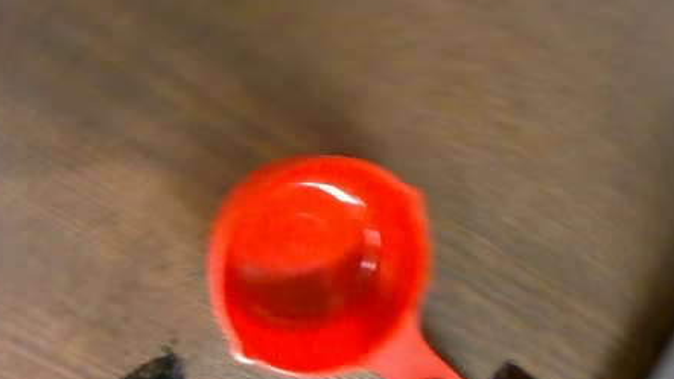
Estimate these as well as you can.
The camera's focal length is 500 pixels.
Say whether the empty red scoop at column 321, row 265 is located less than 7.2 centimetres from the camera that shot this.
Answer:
no
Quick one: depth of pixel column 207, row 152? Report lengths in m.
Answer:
around 0.147 metres
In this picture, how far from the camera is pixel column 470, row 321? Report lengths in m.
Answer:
around 0.171 metres
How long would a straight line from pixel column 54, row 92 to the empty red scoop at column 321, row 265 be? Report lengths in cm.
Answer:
around 8.9 centimetres
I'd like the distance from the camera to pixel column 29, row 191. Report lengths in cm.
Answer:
around 13.4 centimetres
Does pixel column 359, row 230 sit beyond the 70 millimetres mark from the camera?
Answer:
yes
